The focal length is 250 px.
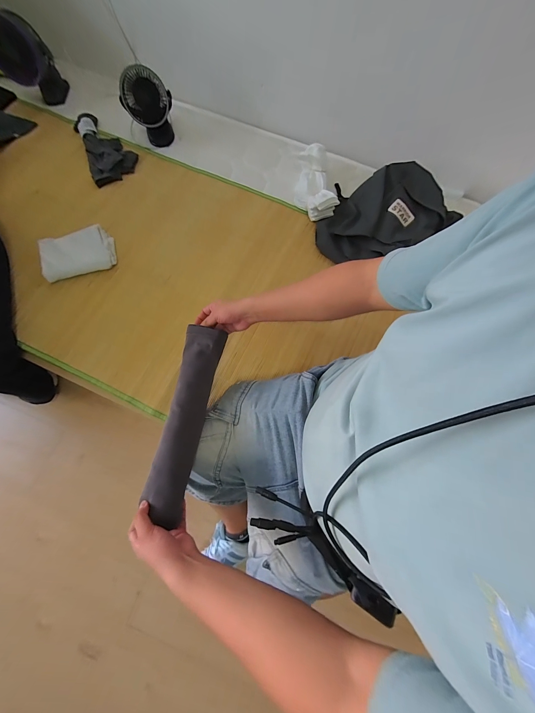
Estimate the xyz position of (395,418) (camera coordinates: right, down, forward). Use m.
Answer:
(0.119, 0.057, 0.236)

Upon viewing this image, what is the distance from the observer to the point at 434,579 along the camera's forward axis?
0.190 m

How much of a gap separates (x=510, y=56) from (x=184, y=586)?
1.296 m

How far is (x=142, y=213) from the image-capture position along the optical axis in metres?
0.807

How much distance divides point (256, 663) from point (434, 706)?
0.170 metres

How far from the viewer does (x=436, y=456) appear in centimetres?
20.6

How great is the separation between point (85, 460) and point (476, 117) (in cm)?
171.6

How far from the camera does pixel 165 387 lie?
65.6 centimetres

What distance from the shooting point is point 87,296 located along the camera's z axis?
704 millimetres

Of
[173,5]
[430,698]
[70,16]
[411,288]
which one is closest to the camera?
[430,698]

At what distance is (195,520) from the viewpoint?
0.883 meters

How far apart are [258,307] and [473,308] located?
1.146 ft

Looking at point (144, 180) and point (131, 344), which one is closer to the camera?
point (131, 344)

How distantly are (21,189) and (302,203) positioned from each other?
93.7 centimetres

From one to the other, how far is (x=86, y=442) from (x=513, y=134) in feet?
5.929

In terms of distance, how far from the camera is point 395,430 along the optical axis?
23.1cm

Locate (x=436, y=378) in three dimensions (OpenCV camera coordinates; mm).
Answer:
(140, 18, 211)

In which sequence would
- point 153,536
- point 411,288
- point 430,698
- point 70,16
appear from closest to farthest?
1. point 430,698
2. point 411,288
3. point 153,536
4. point 70,16

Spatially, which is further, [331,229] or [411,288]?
[331,229]

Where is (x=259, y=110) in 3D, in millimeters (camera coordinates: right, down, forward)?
(-27, -826, 854)

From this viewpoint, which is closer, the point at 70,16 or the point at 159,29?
the point at 159,29

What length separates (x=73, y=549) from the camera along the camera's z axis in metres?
0.834

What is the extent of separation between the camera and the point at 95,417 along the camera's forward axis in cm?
97.7
